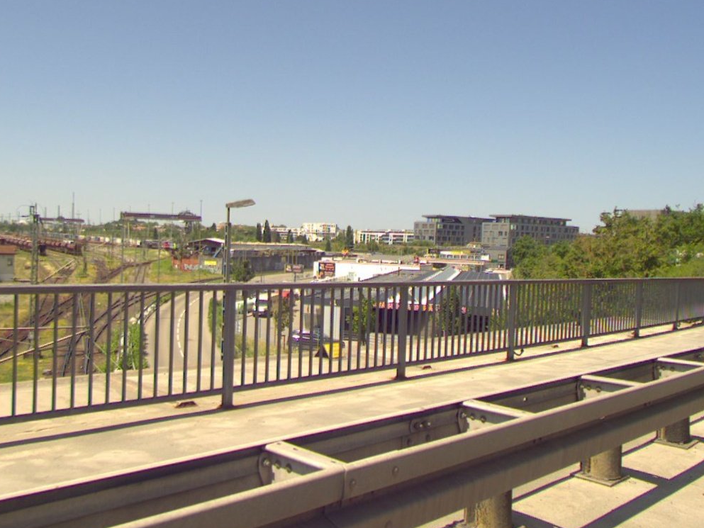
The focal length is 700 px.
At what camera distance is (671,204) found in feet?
267

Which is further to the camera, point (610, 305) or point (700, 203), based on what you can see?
point (700, 203)

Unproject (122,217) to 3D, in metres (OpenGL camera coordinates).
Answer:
(-15.45, 3.03, -45.84)

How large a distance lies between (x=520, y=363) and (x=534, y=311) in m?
1.03

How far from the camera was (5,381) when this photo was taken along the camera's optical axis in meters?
41.5

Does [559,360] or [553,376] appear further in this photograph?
[559,360]

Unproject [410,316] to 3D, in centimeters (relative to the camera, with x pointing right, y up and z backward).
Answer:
(59, -53, -753)

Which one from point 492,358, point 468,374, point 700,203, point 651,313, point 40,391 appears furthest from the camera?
point 700,203

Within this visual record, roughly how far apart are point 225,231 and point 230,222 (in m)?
0.25

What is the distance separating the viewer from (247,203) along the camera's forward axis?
19.0 meters

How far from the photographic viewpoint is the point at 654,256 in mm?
57251

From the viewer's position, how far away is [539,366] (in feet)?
28.7

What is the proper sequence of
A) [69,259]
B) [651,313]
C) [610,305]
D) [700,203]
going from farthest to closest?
[700,203] > [69,259] > [651,313] > [610,305]

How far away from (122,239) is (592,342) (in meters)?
39.5

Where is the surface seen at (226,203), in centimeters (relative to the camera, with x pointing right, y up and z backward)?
(-335, 157, -1846)

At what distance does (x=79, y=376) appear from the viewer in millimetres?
45219

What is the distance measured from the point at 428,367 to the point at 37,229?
49.2 m

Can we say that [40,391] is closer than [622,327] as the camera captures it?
No

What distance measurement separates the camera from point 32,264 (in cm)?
5033

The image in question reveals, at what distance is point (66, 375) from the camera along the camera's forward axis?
4560 centimetres

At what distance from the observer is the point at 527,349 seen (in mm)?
10169

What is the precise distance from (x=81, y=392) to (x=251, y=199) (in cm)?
2738

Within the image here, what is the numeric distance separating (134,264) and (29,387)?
34805 mm
